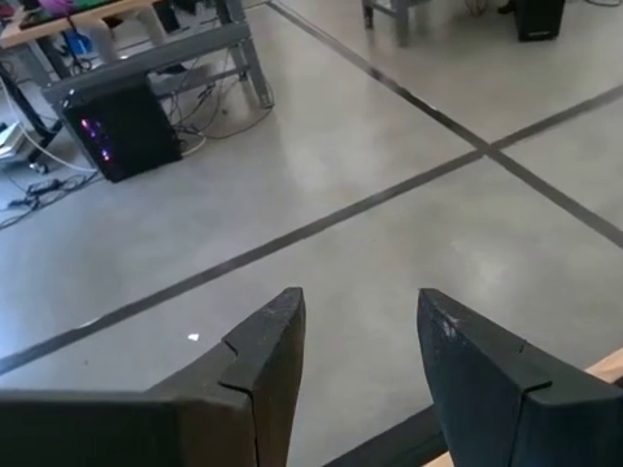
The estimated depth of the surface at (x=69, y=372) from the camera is 1.65 m.
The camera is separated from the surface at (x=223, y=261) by 1.92 m.
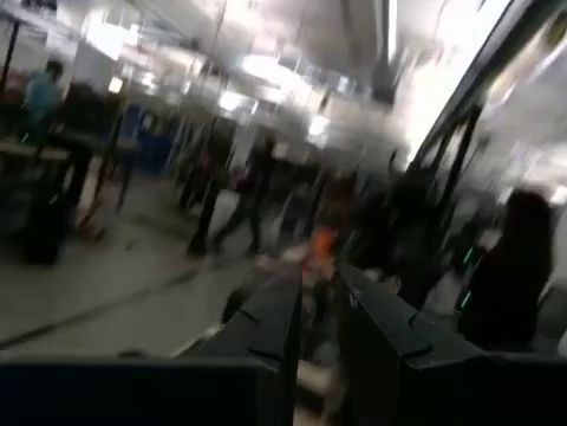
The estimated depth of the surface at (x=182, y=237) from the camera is 5.09 m.
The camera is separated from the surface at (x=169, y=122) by 5.10 m.
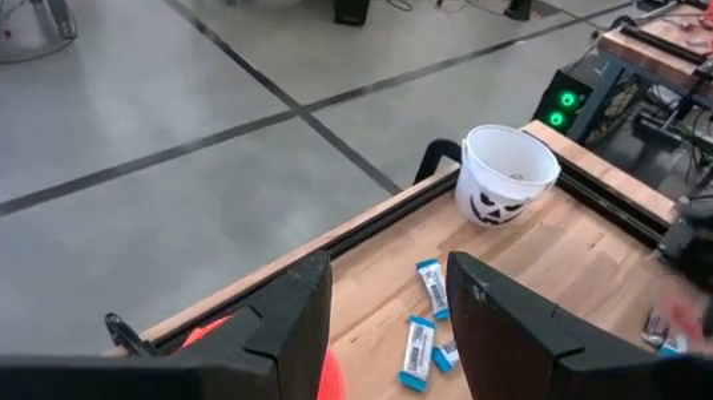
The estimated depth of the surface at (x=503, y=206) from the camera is 0.67 m.
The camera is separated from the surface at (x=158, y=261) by 1.56 m.
